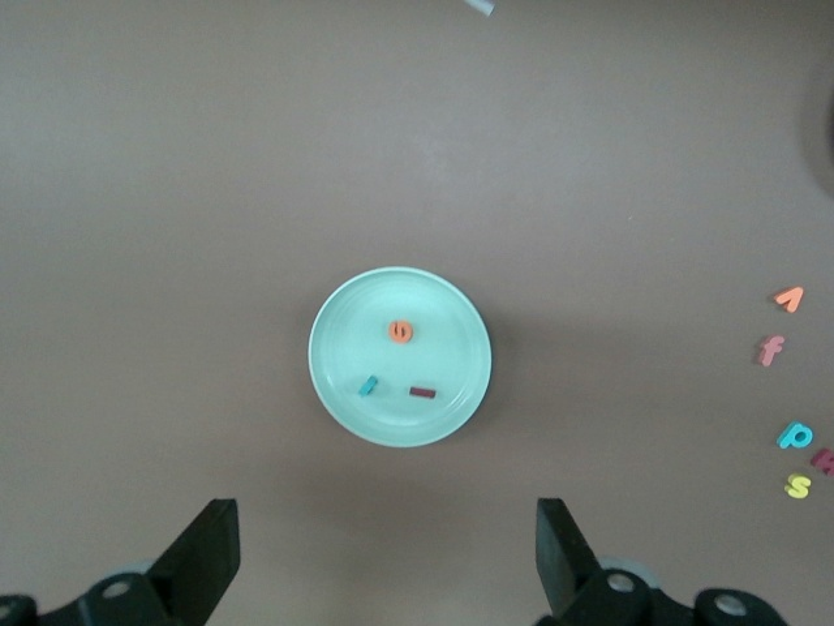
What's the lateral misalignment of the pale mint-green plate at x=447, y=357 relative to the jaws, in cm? right: 3.9
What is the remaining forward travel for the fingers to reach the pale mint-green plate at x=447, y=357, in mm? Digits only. 388
